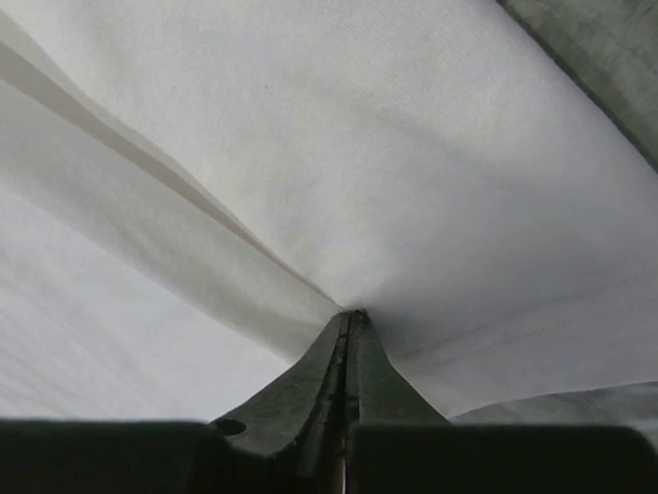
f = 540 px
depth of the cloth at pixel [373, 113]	0.107 metres
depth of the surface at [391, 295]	0.141 metres
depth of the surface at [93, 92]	0.132 metres
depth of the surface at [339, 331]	0.128 metres
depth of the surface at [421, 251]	0.127 metres
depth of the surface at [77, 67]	0.129 metres
